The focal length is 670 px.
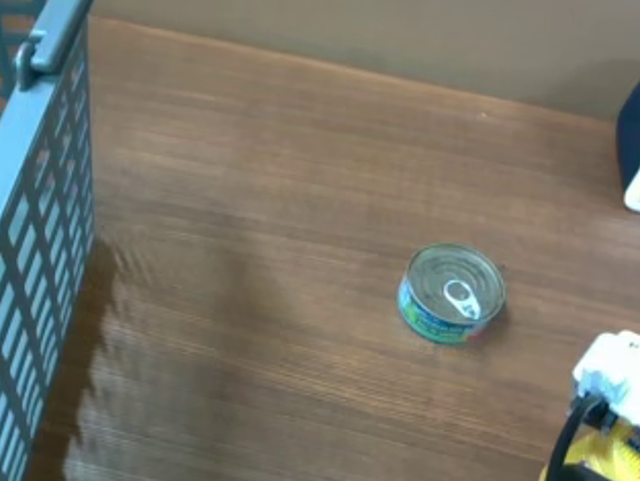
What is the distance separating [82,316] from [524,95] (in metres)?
0.506

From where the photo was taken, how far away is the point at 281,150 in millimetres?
640

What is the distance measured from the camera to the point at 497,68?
0.718 meters

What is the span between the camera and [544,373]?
20.92 inches

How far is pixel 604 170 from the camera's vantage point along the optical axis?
67.8 cm

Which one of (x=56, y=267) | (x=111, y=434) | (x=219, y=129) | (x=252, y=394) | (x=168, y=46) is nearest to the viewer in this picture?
(x=56, y=267)

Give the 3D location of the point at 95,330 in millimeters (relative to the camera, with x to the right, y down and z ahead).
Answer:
(-175, 70, 494)

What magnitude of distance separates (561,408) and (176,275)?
310 millimetres

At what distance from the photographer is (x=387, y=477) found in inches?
18.18

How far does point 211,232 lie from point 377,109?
0.230 m

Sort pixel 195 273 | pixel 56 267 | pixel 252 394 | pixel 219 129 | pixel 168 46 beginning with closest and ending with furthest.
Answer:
pixel 56 267, pixel 252 394, pixel 195 273, pixel 219 129, pixel 168 46

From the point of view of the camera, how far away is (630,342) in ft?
1.243

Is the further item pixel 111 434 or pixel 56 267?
pixel 111 434

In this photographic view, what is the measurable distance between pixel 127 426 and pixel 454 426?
0.235 meters

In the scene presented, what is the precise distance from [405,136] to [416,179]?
56 millimetres

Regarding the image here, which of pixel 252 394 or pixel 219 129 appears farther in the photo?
pixel 219 129

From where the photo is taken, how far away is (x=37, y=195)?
0.310 m

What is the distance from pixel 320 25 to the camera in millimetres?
710

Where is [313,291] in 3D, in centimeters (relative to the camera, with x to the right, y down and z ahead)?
(-0.7, 4.2, 54.6)

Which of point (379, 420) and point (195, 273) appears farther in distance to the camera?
point (195, 273)

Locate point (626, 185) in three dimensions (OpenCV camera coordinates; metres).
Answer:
(0.274, -0.049, 0.653)

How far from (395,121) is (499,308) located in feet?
0.729

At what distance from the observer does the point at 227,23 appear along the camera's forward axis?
723mm
